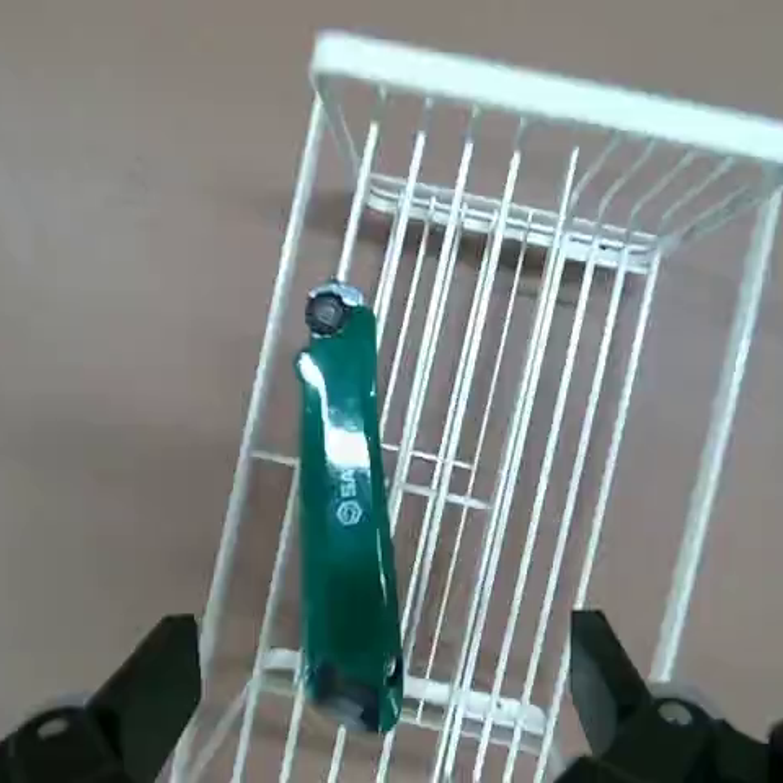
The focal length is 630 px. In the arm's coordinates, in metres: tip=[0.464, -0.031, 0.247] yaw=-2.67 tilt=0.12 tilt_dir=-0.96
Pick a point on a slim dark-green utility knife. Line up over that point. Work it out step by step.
Slim dark-green utility knife: pixel (351, 627)
Where the gripper would land: (419, 482)
Gap right in the picture ≈ -0.019 m
Gap up in the picture ≈ -0.027 m
Picture right, in the arm's axes = (cos(yaw), sin(yaw)) = (cos(-2.67), sin(-2.67)) = (-0.891, -0.454)
Picture up, in the arm's axes = (-sin(yaw), cos(yaw)) = (0.454, -0.891)
Move = gap right * picture right + gap up * picture up = -0.019 * (-0.891, -0.454) + (-0.027) * (0.454, -0.891) = (0.005, 0.033) m
Goal = tip + move = (0.464, -0.031) + (0.005, 0.033) = (0.469, 0.002) m
Length of the move = sqrt(0.005^2 + 0.033^2) = 0.033 m
Lined up before moving (within 0.02 m)? 0.033 >= 0.02, so no
